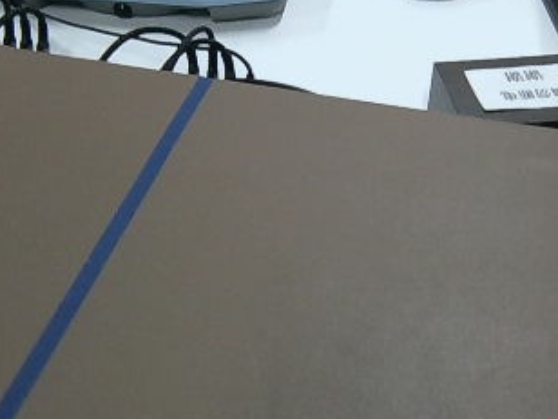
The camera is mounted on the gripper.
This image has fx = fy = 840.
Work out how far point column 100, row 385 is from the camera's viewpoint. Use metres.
I'd estimate 0.37 metres.
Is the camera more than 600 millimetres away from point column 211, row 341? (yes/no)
No.
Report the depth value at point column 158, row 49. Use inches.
Approximately 29 inches.
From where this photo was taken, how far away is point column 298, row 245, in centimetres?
43 centimetres or so.
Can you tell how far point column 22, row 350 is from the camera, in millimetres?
Close to 388 millimetres.
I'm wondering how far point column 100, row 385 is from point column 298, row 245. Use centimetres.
Looks like 12 centimetres.
